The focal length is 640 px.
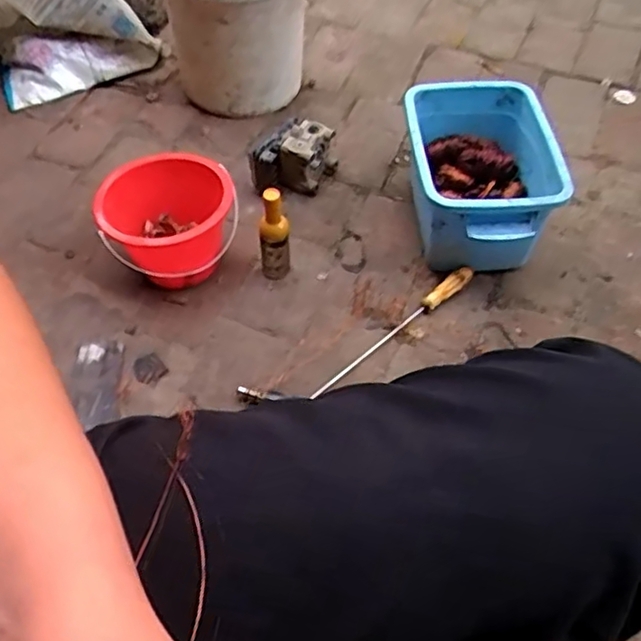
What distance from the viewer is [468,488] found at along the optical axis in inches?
10.79

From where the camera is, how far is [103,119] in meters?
1.222

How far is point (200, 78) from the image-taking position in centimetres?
122.8

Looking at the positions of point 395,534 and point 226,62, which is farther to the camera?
point 226,62

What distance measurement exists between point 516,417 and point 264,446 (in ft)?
0.410

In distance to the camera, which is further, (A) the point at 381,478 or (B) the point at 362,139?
(B) the point at 362,139

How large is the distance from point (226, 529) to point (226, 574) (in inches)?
0.81

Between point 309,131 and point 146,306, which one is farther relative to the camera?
point 309,131

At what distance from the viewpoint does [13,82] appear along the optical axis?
4.152ft

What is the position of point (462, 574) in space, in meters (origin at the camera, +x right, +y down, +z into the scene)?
(0.061, 0.109, 0.276)

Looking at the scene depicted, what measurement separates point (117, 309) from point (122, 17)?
0.651 metres

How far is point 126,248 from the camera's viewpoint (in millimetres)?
881

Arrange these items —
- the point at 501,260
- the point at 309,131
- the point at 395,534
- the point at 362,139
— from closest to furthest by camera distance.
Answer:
the point at 395,534, the point at 501,260, the point at 309,131, the point at 362,139

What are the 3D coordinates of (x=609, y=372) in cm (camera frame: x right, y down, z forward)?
(12.8, 2.3, 28.5)

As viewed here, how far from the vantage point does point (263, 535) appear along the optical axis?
0.301 meters

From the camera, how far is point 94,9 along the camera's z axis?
121.4 cm

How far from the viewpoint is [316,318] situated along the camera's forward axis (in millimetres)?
928

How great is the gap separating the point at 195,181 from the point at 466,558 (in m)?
0.781

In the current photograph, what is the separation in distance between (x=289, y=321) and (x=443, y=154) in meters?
0.372

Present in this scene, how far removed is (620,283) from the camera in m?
0.914

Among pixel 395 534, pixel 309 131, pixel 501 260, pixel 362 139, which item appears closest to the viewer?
pixel 395 534

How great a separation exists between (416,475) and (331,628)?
80 mm

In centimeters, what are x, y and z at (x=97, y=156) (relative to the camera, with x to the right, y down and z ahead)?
(-39.6, -29.2, 114.4)
